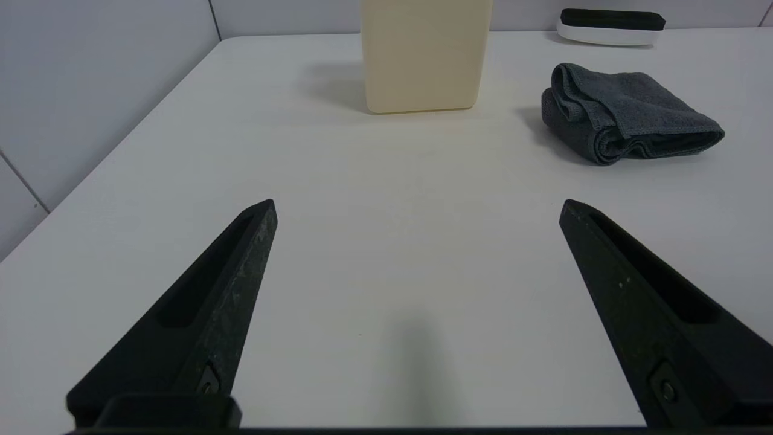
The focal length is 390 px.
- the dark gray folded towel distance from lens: 0.29m
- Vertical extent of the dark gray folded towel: 0.05m
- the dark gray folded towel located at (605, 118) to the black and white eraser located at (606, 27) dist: 0.31m
